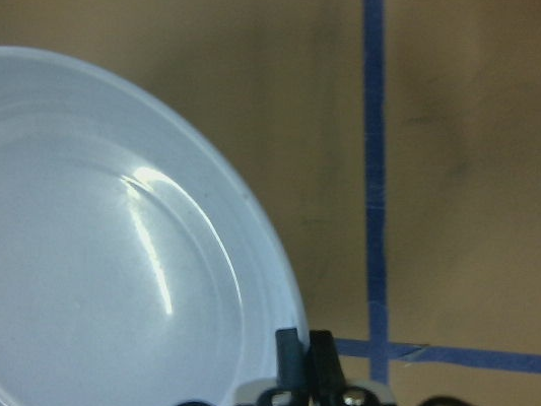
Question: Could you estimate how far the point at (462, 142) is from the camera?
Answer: The camera is 0.220 meters from the point at (462, 142).

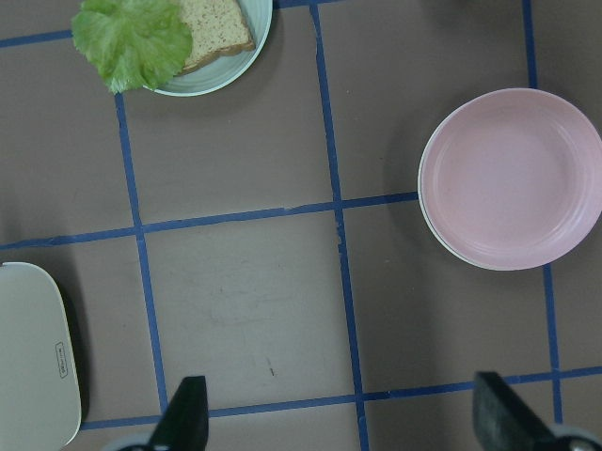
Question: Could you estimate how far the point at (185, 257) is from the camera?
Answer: The camera is 0.531 meters from the point at (185, 257).

